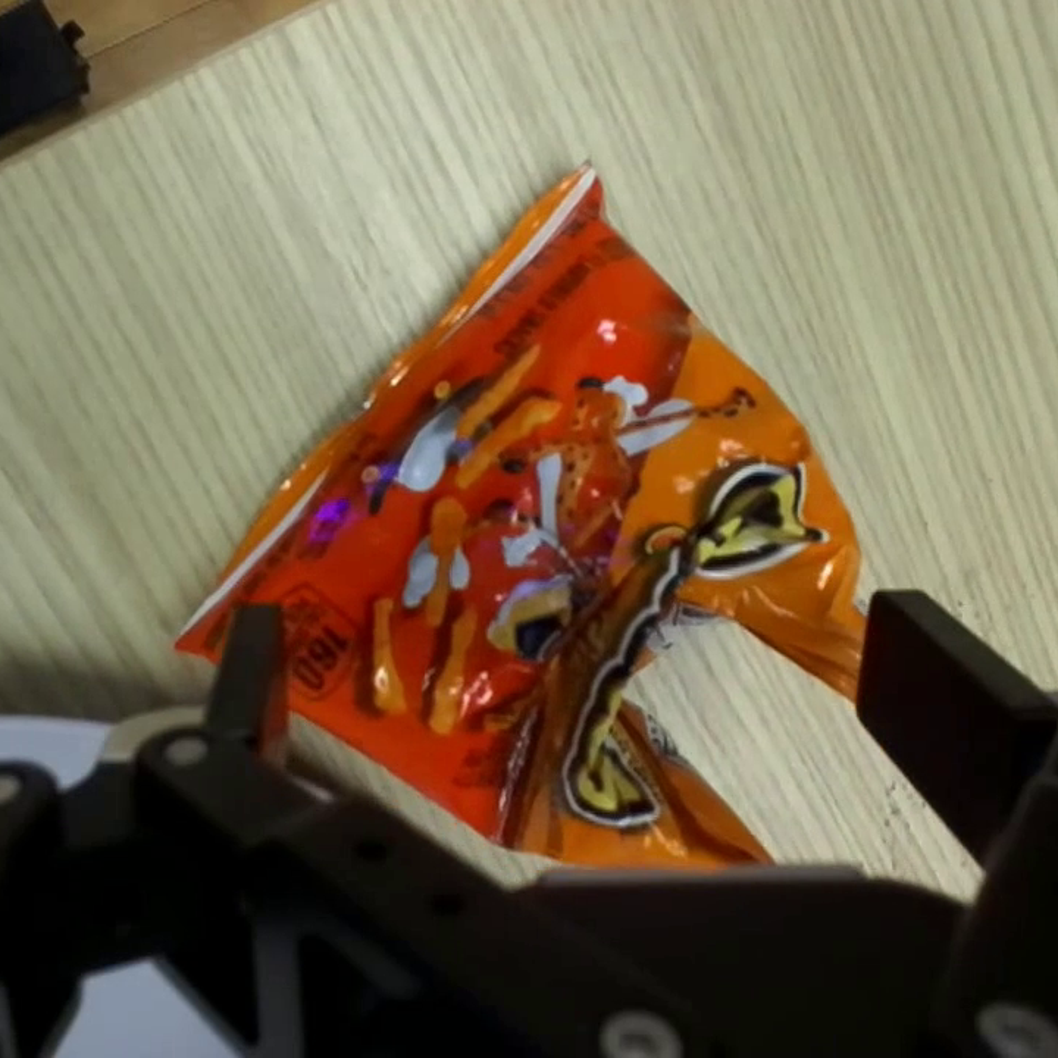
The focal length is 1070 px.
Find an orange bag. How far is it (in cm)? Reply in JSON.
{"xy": [569, 497], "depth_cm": 17.4}
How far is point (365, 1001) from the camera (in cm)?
8.8
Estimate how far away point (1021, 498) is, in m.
0.246
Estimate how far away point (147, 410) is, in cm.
20.7
